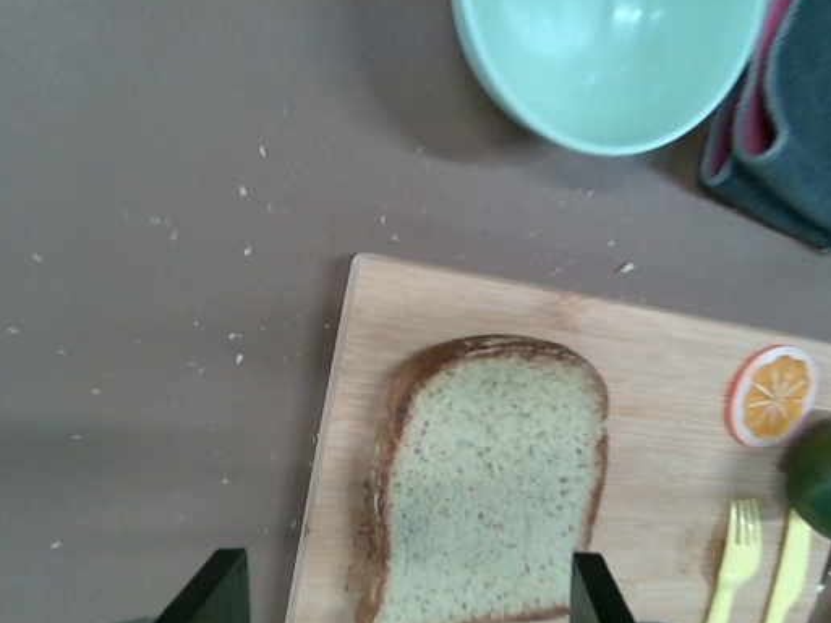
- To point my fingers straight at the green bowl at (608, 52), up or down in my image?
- Direction: up.
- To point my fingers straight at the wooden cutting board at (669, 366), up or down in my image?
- Direction: up.
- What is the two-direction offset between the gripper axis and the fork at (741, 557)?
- It's 172mm right and 80mm down.
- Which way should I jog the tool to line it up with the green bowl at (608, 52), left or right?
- That's right.
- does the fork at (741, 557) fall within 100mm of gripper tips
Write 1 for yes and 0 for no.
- 0
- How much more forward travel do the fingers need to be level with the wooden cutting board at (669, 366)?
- Around 152mm to go.
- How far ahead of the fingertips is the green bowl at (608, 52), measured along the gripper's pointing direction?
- 110mm in the pointing direction.
